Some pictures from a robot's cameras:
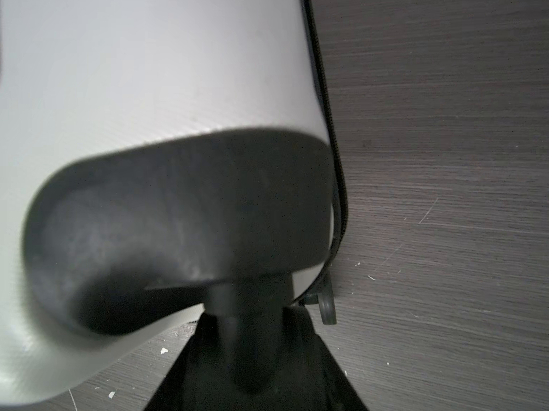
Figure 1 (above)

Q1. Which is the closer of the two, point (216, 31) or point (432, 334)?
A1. point (216, 31)

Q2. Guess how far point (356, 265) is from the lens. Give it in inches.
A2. roughly 10.0in

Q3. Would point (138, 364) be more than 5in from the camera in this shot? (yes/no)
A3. yes

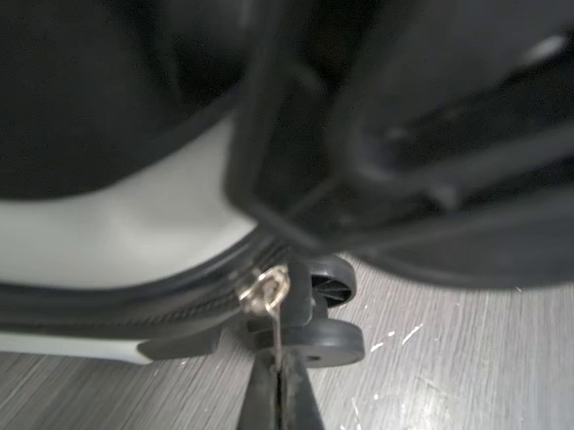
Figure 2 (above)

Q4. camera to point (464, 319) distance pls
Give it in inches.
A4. roughly 9.3in

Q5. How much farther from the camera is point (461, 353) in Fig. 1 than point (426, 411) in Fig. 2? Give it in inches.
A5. 1.3in

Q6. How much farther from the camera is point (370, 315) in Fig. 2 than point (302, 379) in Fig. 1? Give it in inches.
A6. 6.4in

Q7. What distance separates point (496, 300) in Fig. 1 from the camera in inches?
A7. roughly 9.1in

